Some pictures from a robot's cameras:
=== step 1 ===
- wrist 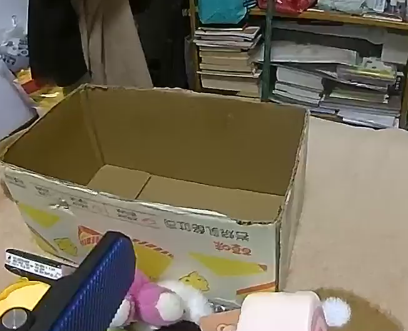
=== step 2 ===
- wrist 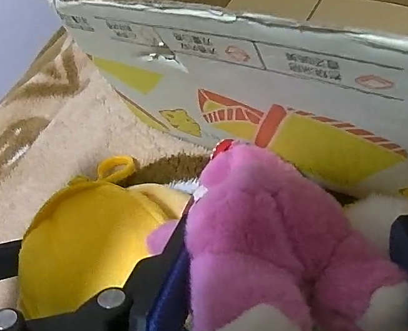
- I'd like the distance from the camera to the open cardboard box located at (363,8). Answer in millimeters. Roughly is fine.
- Approx. 227 mm.
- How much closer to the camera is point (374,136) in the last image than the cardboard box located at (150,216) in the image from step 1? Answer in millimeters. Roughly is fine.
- 142 mm.
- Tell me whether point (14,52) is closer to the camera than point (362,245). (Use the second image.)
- No.
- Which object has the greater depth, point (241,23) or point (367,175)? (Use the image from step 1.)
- Point (241,23).
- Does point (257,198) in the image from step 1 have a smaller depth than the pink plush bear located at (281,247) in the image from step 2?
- No.
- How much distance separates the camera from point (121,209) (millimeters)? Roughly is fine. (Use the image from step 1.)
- Approx. 263 mm.
